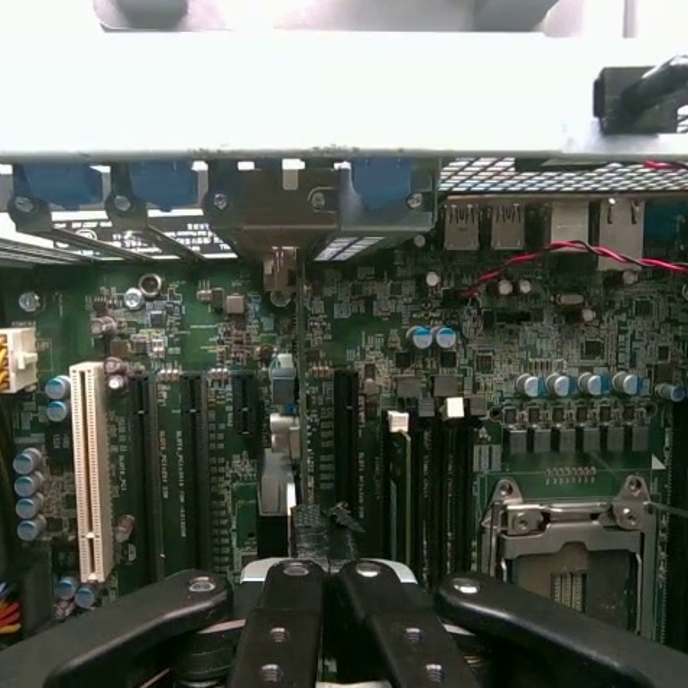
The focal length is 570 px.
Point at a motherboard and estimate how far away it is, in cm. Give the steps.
Position in the image: (422, 409)
Opposite edges: (11, 404), (673, 423)
Span in pixels = √((673 − 11)² + (423 − 404)²) = 662 px
Actual span ≈ 27.5 cm
Distance = focal length × actual span / span in pixels = 570 × 27.5 / 662 = 23.7 cm
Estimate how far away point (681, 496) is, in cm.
24.1
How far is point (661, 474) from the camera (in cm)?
24.0
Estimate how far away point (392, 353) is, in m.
0.23
